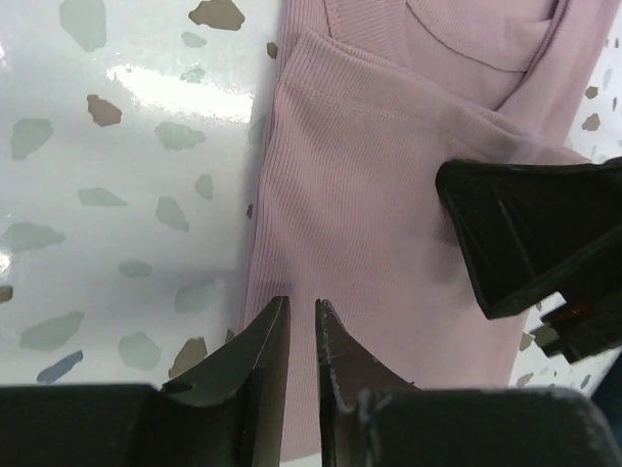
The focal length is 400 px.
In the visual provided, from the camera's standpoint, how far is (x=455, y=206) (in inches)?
7.14

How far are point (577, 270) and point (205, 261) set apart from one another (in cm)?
13.7

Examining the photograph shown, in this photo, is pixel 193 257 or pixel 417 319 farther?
pixel 417 319

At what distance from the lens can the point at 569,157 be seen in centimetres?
22.6

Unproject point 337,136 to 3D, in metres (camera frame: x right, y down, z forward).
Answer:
(0.011, -0.041, 0.168)

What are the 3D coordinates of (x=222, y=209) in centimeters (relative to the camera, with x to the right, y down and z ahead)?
(-3.5, -1.0, 16.0)

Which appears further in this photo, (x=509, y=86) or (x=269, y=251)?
(x=509, y=86)

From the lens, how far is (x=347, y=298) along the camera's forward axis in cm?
19.0

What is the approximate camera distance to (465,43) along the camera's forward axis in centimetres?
19.3

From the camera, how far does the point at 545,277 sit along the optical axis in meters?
0.134

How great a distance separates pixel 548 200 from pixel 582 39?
5.41 inches

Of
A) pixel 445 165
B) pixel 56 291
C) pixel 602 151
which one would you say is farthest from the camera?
pixel 602 151

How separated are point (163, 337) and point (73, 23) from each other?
4.48 inches

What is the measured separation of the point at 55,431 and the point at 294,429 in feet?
0.603

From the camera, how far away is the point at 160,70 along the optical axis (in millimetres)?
138

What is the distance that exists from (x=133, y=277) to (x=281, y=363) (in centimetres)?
7.0

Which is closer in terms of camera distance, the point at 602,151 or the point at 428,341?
the point at 428,341

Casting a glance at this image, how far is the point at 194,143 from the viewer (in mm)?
149

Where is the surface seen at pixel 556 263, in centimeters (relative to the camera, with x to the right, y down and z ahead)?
(8.7, 1.1, 13.8)

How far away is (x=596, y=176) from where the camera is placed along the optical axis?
129 mm

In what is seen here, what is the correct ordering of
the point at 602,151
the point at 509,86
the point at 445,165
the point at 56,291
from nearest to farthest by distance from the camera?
the point at 56,291, the point at 445,165, the point at 509,86, the point at 602,151

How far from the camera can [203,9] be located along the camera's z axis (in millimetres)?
139

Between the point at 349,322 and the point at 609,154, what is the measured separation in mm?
240
